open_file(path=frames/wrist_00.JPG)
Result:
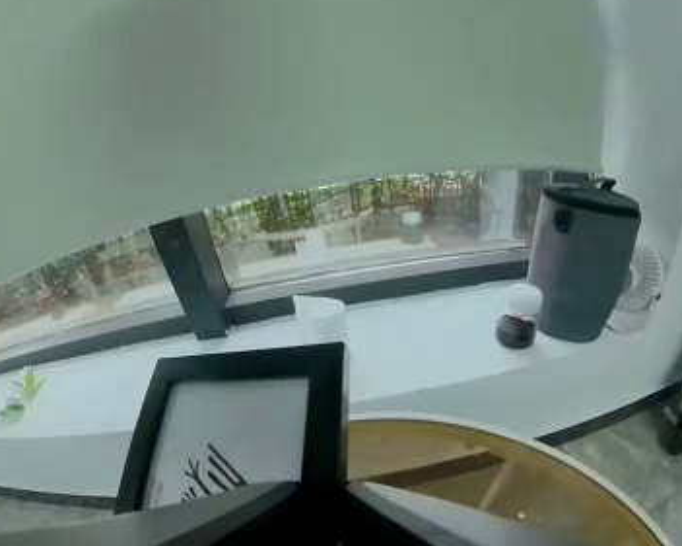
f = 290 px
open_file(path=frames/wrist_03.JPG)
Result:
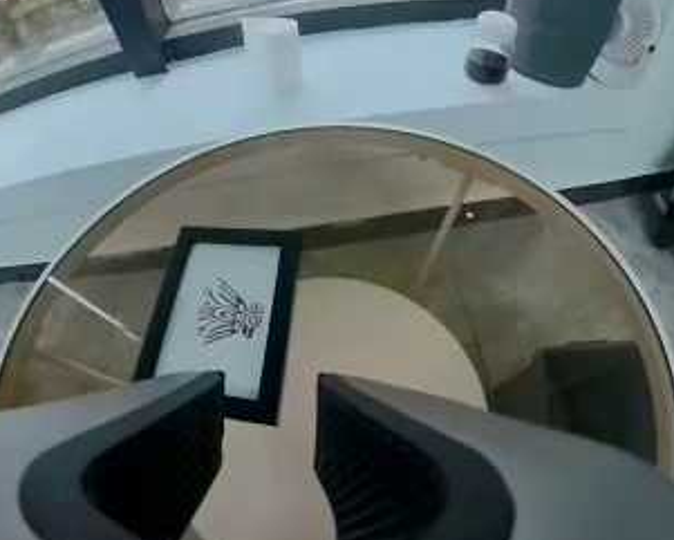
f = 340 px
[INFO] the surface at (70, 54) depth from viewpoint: 52.0cm
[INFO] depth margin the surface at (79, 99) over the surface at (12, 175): 9.3cm
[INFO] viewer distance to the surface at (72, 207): 48.2cm
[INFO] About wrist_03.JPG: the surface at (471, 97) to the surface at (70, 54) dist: 85.6cm
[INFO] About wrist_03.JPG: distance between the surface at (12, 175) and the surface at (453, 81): 80.2cm
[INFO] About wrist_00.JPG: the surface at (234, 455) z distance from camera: 10.2cm
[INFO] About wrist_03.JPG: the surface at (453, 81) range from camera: 50.3cm
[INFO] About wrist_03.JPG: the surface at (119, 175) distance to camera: 45.1cm
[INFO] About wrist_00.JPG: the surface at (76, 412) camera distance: 42.2cm
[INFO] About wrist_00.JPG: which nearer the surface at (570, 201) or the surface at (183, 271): the surface at (570, 201)
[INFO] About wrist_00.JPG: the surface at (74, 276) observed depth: 66.2cm
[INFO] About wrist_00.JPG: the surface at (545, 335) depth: 50.2cm
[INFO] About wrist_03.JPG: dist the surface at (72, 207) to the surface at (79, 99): 25.3cm
